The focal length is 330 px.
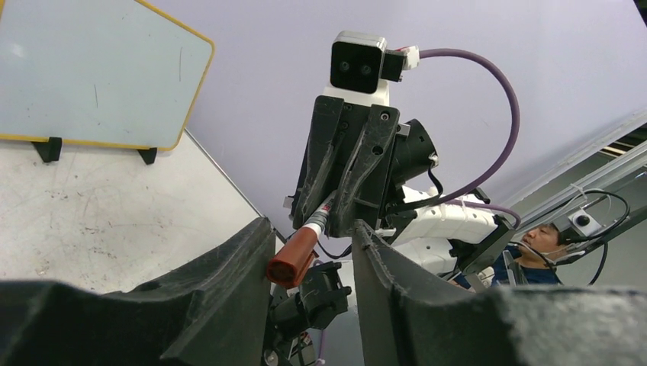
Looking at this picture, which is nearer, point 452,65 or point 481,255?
point 481,255

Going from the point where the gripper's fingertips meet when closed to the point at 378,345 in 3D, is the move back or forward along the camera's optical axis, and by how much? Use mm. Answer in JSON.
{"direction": "back", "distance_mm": 64}

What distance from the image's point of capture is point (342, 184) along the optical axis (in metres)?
0.204

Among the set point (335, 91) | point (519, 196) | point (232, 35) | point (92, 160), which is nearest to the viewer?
point (335, 91)

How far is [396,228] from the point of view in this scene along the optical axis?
398mm

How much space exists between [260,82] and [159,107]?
0.277 meters

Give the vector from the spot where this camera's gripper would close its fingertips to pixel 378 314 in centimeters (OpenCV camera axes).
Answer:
(2.0, 1.6, -6.4)

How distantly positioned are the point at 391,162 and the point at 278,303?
442 millimetres

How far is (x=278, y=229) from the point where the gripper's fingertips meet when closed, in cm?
72.5

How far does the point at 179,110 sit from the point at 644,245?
6.777 ft

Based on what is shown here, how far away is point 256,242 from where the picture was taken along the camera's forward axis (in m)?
0.124

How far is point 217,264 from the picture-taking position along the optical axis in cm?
9.2

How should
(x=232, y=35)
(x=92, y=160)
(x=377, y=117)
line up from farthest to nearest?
(x=232, y=35) → (x=92, y=160) → (x=377, y=117)

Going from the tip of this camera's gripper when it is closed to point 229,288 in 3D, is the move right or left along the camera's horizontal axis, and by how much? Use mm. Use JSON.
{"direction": "left", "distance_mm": 20}

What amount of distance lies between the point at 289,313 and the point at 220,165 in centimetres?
43.0

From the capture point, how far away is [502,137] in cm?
78.2

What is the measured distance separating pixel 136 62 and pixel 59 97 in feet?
0.365

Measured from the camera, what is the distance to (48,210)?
14.94 inches

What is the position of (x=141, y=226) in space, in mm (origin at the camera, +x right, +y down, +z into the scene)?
(-261, 56, 475)

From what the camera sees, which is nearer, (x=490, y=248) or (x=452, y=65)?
(x=490, y=248)

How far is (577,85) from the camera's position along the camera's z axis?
0.732m

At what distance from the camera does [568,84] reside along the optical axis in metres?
0.733

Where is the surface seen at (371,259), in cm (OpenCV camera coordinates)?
(1.5, 2.2, 9.9)

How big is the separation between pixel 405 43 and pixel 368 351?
74.8cm

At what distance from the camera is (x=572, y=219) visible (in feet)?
2.306

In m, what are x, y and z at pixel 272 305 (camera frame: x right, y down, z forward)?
(-0.089, 0.215, 0.598)

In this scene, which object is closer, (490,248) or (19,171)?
(19,171)
